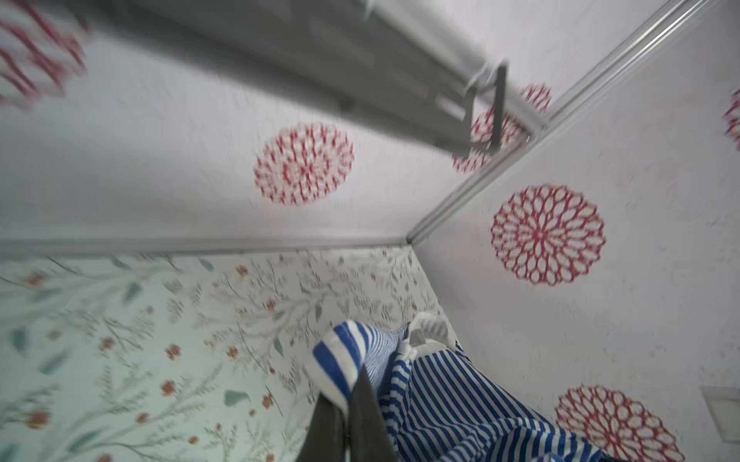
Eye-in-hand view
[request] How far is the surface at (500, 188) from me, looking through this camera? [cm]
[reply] 63.7 centimeters
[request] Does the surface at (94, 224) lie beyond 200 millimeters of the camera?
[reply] yes
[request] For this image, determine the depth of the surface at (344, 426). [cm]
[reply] 7.2 centimeters
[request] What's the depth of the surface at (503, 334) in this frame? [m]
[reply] 0.635 meters
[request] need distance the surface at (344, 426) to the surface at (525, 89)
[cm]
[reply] 58.2 centimeters
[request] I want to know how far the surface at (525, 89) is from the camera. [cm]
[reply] 46.6 centimeters
